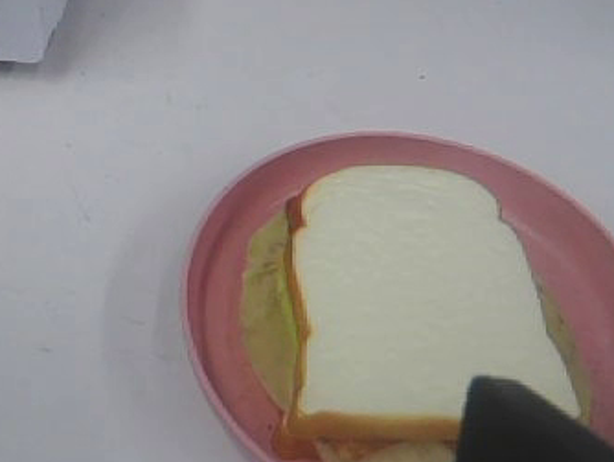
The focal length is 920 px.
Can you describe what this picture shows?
It shows a slice of white bread with a brown crust stacked over other flat pieces on a round pink plate, which rests on a white surface, with a dark shape poking in at the bottom.
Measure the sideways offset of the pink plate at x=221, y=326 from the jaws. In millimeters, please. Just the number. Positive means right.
19
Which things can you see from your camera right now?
I can see a slice of bread on top of a flat yellowish-green piece, a pink plate, a white surface, a dark object at the bottom edge and part of a pale grey object in the top left corner.
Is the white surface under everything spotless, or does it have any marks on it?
It has a few small dark specks and faint marks on it.
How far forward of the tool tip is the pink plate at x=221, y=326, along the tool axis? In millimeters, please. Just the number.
267
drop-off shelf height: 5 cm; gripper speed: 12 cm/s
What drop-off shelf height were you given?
The drop-off shelf height is 5 cm.
